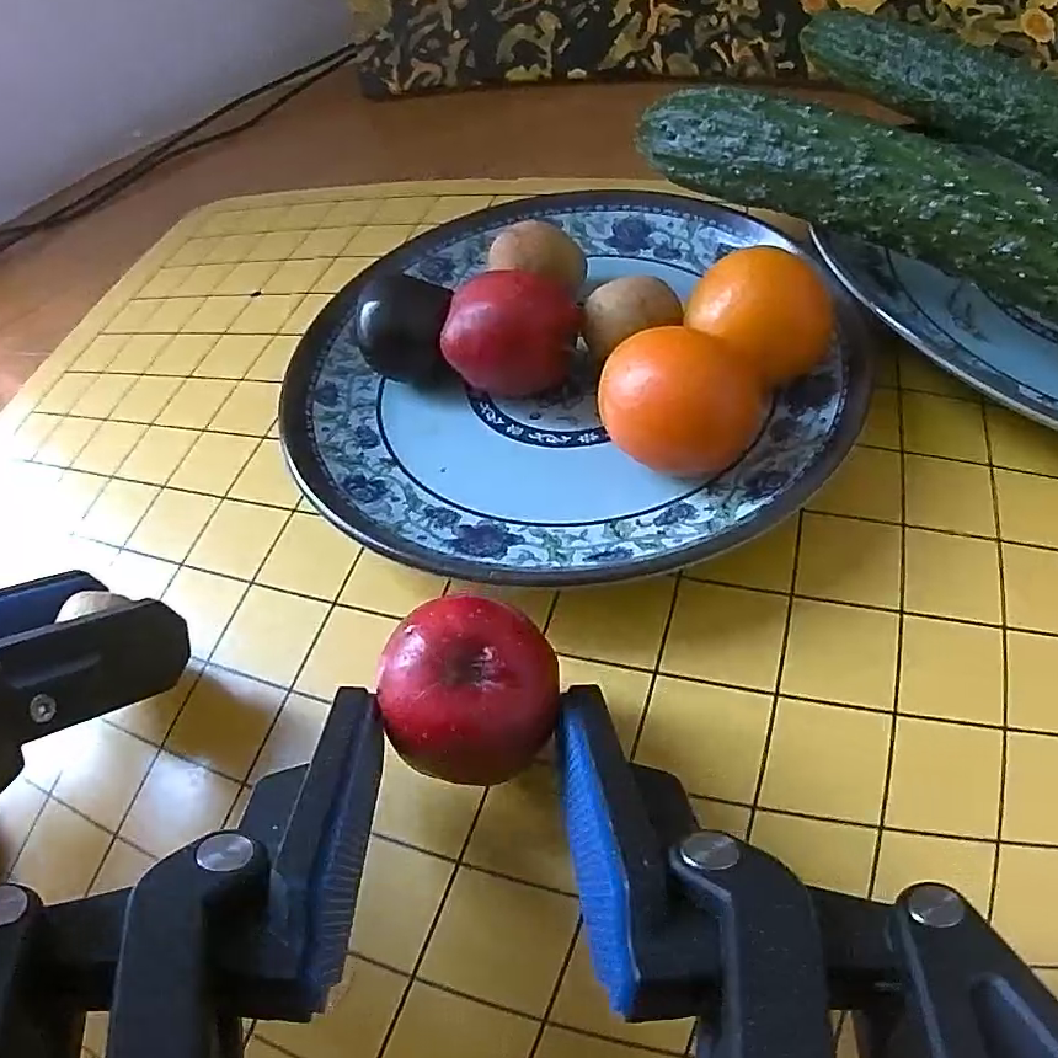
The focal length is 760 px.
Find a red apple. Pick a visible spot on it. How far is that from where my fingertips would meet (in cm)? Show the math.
Where the fingertips would meet: pixel (479, 722), depth ≈ 12.9 cm
Red apple: pixel (469, 704), depth ≈ 10.8 cm
Ahead = object depth - fingertip depth = 10.8 - 12.9 = -2.1 cm
Right of the fingertips ≈ -0.2 cm
Down from the fingertips ≈ -0.9 cm
Distance = √(ahead² + right² + down²) = √((-2.1)² + (-0.2)² + (-0.9)²) = 2.3 cm
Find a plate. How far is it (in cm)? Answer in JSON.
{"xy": [473, 501], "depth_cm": 16.8}
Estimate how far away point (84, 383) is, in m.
0.250
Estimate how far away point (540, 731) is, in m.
0.113
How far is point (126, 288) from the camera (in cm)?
29.3
